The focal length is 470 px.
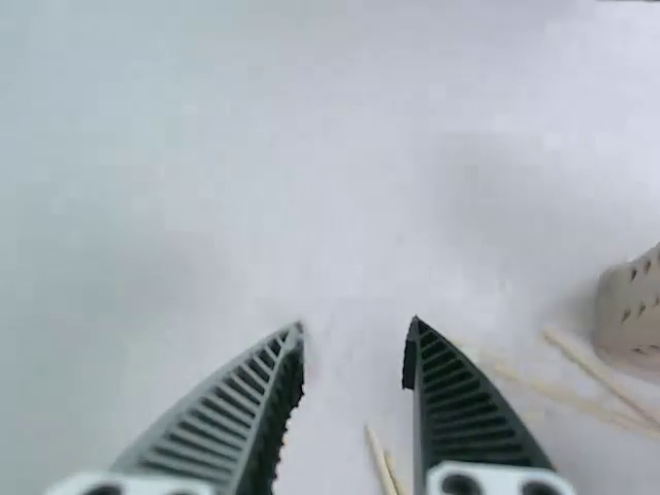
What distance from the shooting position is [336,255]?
1.005 ft

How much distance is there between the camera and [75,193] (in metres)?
0.33

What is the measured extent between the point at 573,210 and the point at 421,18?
184 millimetres

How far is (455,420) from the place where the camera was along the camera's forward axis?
0.306 ft

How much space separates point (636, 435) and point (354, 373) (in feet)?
0.53

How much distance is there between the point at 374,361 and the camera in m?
0.28

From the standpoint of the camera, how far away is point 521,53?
0.35m

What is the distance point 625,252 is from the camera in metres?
0.30

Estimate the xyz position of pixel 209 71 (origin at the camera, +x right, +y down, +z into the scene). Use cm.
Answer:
(-8.4, -13.0, 36.0)

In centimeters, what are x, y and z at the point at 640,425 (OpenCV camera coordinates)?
(18.1, 10.4, 26.4)

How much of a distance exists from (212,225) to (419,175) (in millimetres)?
145

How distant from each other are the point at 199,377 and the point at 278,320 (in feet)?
0.19

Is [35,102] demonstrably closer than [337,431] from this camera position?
No

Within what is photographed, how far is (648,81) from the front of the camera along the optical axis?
335 millimetres

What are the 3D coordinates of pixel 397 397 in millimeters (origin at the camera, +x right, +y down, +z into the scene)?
(46, 92, 277)

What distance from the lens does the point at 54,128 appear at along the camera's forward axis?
35.3 cm

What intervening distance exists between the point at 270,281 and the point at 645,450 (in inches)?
9.31

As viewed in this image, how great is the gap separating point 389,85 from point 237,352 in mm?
217

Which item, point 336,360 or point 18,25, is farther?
point 18,25

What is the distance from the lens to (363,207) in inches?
12.42

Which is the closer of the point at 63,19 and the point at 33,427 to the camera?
the point at 33,427
